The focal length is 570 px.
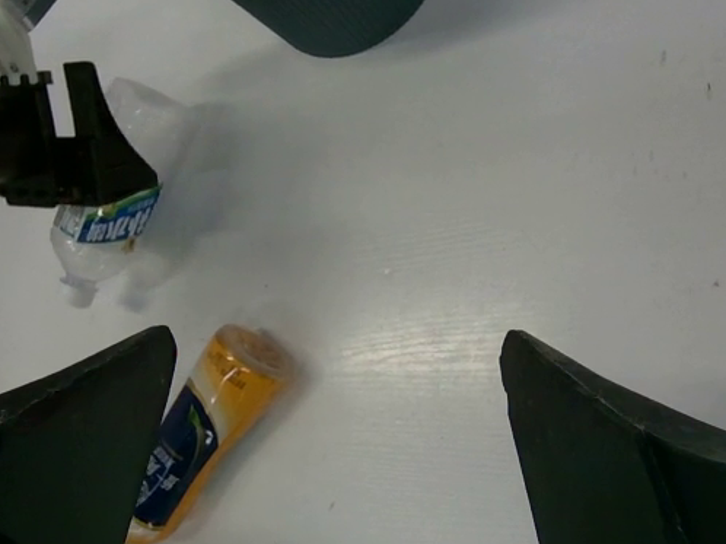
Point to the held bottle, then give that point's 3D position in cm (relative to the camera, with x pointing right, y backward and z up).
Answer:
(112, 223), at (-20.6, -46.8, 4.0)

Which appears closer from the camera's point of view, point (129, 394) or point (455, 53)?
point (129, 394)

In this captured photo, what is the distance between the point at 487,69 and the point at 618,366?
228 mm

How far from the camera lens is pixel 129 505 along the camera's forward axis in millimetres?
123

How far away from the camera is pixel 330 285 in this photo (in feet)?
1.468

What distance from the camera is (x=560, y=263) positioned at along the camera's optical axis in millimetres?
377

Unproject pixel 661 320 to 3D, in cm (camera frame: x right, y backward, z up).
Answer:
(18.1, -34.7, -2.9)

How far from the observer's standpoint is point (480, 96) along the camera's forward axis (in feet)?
1.374

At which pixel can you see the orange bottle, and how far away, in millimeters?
[206,428], 411 millimeters

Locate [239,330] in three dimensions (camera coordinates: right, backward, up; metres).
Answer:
(-0.096, -0.445, -0.045)

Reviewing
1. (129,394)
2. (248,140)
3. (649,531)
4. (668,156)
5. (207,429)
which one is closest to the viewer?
(649,531)

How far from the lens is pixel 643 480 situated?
7.5cm

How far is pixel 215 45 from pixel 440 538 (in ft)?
1.529

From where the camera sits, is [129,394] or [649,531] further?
[129,394]

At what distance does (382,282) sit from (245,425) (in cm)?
14.5

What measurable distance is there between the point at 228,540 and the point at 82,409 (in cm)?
40.2

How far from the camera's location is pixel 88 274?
1.645 ft

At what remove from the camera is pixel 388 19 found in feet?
1.442

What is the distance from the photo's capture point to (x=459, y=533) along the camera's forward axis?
1.242ft
